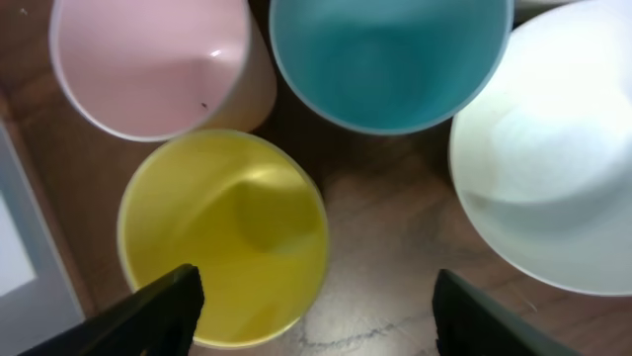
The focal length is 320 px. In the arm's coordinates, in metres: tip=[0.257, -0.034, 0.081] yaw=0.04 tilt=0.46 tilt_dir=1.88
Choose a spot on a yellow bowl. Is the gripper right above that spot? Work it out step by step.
Yellow bowl: pixel (222, 212)
Going straight down, the gripper lands at: (317, 280)
Offset right in the image ≈ -0.061 m
Offset up in the image ≈ 0.015 m
Image right, in the arm's axes = (cos(yaw), sin(yaw)) = (cos(0.04), sin(0.04)) = (0.999, 0.040)
Image up, in the arm's axes = (-sin(yaw), cos(yaw)) = (-0.040, 0.999)
Move = offset right · image right + offset up · image up = -0.061 · (0.999, 0.040) + 0.015 · (-0.040, 0.999) = (-0.062, 0.013) m
New position = tip + move = (0.257, -0.034) + (-0.062, 0.013) = (0.195, -0.021) m
Distance to move = √((-0.062)² + 0.013²) = 0.063 m
Lined up (within 0.02 m)? 0.063 ≥ 0.02, so no
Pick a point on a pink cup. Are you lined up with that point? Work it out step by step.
Pink cup: pixel (163, 65)
Going straight down, the gripper lands at: (317, 280)
Offset right in the image ≈ -0.092 m
Offset up in the image ≈ 0.095 m
Image right, in the arm's axes = (cos(yaw), sin(yaw)) = (cos(0.04), sin(0.04)) = (0.999, 0.040)
Image up, in the arm's axes = (-sin(yaw), cos(yaw)) = (-0.040, 0.999)
Move = offset right · image right + offset up · image up = -0.092 · (0.999, 0.040) + 0.095 · (-0.040, 0.999) = (-0.096, 0.091) m
New position = tip + move = (0.257, -0.034) + (-0.096, 0.091) = (0.161, 0.057) m
Distance to move = √((-0.096)² + 0.091²) = 0.132 m
Lined up (within 0.02 m)? 0.132 ≥ 0.02, so no
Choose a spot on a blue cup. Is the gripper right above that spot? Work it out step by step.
Blue cup: pixel (387, 62)
Going straight down, the gripper lands at: (317, 280)
Offset right in the image ≈ 0.029 m
Offset up in the image ≈ 0.100 m
Image right, in the arm's axes = (cos(yaw), sin(yaw)) = (cos(0.04), sin(0.04)) = (0.999, 0.040)
Image up, in the arm's axes = (-sin(yaw), cos(yaw)) = (-0.040, 0.999)
Move = offset right · image right + offset up · image up = 0.029 · (0.999, 0.040) + 0.100 · (-0.040, 0.999) = (0.025, 0.101) m
New position = tip + move = (0.257, -0.034) + (0.025, 0.101) = (0.282, 0.067) m
Distance to move = √(0.025² + 0.101²) = 0.104 m
Lined up (within 0.02 m)? 0.104 ≥ 0.02, so no
